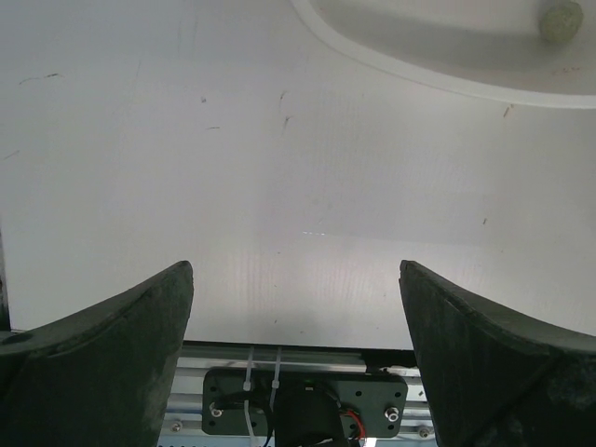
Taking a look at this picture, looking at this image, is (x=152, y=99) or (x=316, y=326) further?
(x=316, y=326)

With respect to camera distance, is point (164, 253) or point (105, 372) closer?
point (105, 372)

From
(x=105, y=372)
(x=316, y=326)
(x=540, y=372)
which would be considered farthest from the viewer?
(x=316, y=326)

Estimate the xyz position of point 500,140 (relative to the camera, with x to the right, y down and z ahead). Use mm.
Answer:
(170, -72, 307)

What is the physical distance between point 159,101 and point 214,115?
0.043 meters

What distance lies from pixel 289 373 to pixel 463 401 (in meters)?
0.283

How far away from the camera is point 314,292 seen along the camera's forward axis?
331 millimetres

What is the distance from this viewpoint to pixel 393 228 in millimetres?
321

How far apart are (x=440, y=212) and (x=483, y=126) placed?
0.080 m

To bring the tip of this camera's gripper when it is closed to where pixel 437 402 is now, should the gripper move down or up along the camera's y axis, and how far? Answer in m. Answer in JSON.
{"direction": "down", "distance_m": 0.036}

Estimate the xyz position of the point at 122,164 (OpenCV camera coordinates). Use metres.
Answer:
(-0.143, -0.048, 0.289)

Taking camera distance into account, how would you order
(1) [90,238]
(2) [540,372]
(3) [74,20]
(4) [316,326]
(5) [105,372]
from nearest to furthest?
(2) [540,372]
(5) [105,372]
(3) [74,20]
(1) [90,238]
(4) [316,326]

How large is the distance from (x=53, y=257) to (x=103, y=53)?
17.1cm

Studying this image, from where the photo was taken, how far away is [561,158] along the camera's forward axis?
12.40 inches

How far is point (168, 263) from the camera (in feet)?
1.026

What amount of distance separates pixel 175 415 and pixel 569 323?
40.4 cm

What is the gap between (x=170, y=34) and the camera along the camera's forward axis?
267mm

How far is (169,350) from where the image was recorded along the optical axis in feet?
0.398

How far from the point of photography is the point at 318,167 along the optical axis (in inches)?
11.86

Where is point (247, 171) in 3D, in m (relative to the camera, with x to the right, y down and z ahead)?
(-0.044, -0.043, 0.298)

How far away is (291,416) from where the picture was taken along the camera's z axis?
314 millimetres

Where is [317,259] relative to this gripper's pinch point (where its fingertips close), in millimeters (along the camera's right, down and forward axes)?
(17, 13, 173)

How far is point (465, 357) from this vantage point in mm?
90

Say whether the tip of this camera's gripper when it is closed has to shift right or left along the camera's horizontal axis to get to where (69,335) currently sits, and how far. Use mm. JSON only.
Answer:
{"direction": "left", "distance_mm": 47}

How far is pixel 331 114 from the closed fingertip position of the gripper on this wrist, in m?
0.179

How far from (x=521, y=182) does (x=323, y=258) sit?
18.7cm

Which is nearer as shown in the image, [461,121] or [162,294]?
[162,294]
